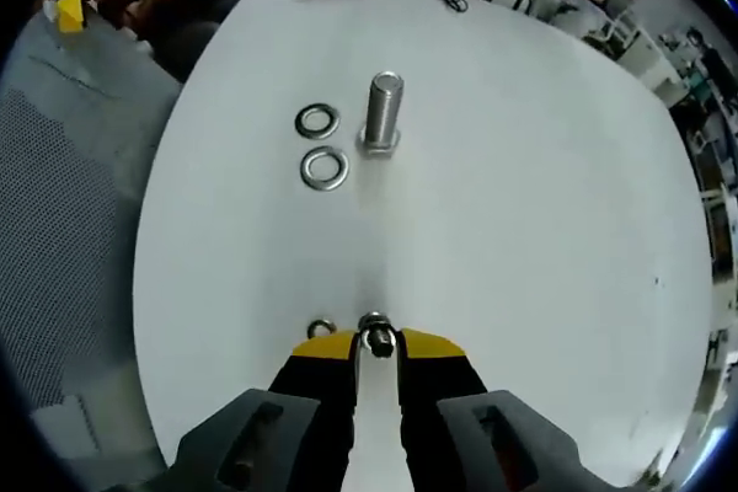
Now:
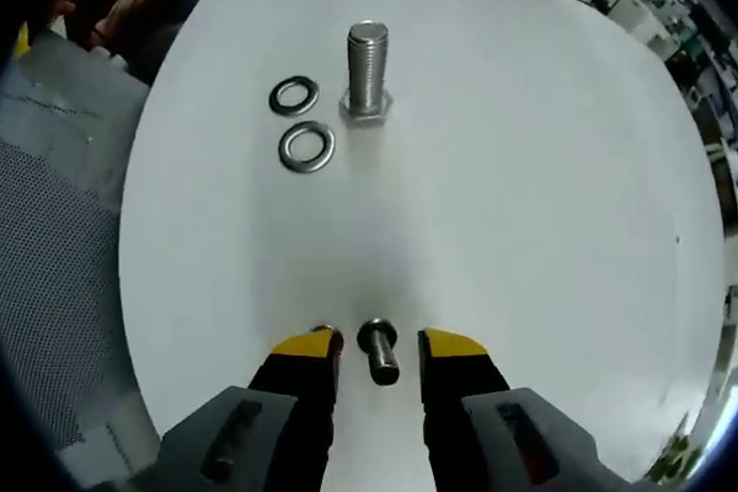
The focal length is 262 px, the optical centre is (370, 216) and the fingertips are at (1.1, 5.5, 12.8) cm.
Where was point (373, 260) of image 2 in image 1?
[372, 272]
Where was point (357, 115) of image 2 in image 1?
[370, 147]
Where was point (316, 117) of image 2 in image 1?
[335, 143]
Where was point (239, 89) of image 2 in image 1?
[266, 106]
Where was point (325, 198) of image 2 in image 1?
[335, 215]
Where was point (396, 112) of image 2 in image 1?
[403, 147]
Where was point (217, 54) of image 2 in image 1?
[248, 68]
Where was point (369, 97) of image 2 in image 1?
[382, 135]
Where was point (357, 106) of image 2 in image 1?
[371, 140]
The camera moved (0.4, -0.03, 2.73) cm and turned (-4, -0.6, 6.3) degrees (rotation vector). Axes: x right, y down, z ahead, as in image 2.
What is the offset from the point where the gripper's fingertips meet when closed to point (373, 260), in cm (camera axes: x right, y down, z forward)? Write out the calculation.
Same point in image 1: (372, 272)
Lens distortion: small
Without the rotation = (372, 272) rotated by (4, 0.6, -6.3) degrees = (380, 252)
Disparity in y = 252 - 260 = -8 px, too small to triangulate
Depth ~ 14.1 cm
Right of the camera = (x - centre x) * depth / focal length = (373 - 370) * 14.1 / 262 = 0.2 cm
Down from the camera = (y - centre y) * depth / focal length = (260 - 216) * 14.1 / 262 = 2.4 cm
Offset = (right, down, depth) - fingertips = (0.2, 2.4, 14.1) - (1.1, 5.5, 12.8) = (-0.9, -3.1, 1.3) cm
Is that point where the fingertips would close? no
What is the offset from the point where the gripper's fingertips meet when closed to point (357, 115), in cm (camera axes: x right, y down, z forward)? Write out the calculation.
Same point in image 1: (370, 147)
Lens distortion: too large to triangulate
Depth ~ 15.1 cm
Right of the camera ~ -0.8 cm
Down from the camera ~ -6.2 cm
Offset = (right, down, depth) - fingertips = (-0.8, -6.2, 15.1) - (1.1, 5.5, 12.8) = (-1.9, -11.7, 2.3) cm
Is that point where the fingertips would close? no
